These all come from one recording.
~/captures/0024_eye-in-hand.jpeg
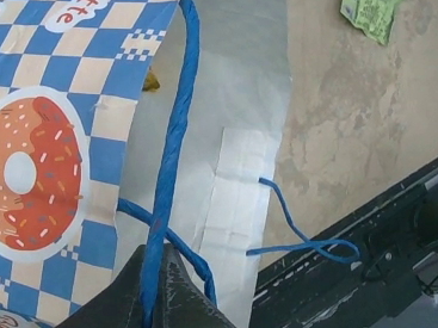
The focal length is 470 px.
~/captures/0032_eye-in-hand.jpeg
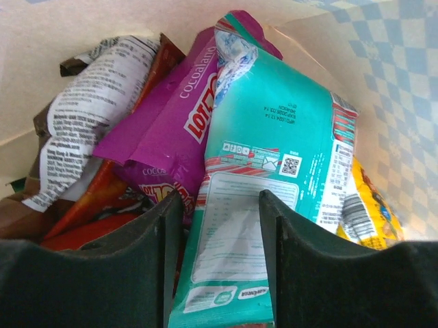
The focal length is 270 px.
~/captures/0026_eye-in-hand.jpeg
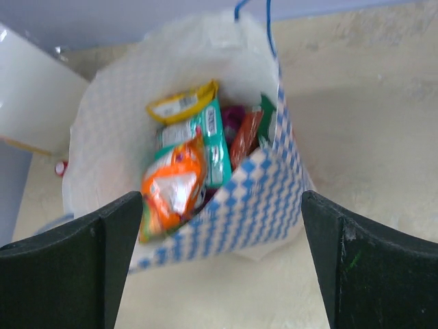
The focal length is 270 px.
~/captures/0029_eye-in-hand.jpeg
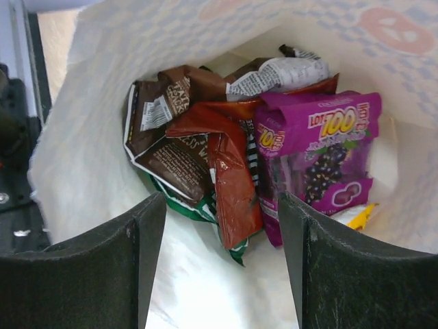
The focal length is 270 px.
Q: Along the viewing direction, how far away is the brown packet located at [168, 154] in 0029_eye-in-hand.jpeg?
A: About 29.7 centimeters from the camera.
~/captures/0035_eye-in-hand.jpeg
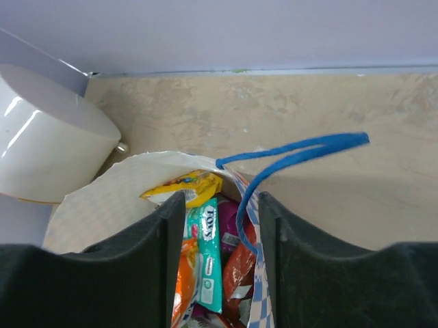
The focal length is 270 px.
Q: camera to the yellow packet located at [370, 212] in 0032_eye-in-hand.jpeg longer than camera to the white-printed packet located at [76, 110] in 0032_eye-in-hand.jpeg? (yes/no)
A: yes
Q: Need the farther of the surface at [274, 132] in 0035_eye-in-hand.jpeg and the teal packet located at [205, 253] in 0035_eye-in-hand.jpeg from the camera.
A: My answer is the surface at [274, 132] in 0035_eye-in-hand.jpeg.
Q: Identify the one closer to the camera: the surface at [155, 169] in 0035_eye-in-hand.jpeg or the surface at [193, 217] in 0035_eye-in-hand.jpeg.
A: That's the surface at [155, 169] in 0035_eye-in-hand.jpeg.
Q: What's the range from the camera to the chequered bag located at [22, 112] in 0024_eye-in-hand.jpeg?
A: Close to 14.9 centimeters.
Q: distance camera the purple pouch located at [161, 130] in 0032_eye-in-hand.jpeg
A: Estimated at 14.1 centimeters.
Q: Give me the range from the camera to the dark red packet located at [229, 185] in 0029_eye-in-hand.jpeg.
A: Roughly 28.4 centimeters.
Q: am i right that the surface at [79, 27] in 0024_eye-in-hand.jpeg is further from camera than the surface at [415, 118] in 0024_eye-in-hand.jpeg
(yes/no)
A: no
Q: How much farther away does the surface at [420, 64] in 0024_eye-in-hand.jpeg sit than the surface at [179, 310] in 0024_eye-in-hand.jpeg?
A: Just about 58.0 centimeters.
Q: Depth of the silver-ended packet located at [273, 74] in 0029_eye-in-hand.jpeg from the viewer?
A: I'd say 27.7 centimeters.
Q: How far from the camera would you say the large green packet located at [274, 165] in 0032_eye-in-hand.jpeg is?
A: I'd estimate 15.3 centimeters.
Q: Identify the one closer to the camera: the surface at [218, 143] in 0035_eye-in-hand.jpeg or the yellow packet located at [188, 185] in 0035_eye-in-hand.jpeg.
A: The yellow packet located at [188, 185] in 0035_eye-in-hand.jpeg.
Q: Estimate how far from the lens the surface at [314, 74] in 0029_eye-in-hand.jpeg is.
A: That's 28.8 centimeters.
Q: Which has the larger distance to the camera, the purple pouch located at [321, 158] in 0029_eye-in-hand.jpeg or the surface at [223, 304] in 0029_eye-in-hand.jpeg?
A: The purple pouch located at [321, 158] in 0029_eye-in-hand.jpeg sits farther back.
